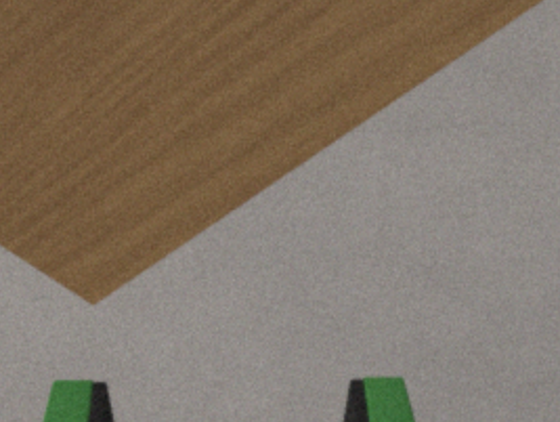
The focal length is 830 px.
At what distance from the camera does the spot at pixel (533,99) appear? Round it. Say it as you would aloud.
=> twenty-five centimetres
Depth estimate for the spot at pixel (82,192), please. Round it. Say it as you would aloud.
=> twenty-seven centimetres
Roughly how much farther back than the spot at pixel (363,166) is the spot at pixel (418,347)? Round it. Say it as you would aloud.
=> six centimetres
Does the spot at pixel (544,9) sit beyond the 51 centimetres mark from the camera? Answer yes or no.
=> no
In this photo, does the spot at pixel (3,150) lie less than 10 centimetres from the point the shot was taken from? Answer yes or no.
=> no
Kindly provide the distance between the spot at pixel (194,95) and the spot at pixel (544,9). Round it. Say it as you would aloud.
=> ten centimetres
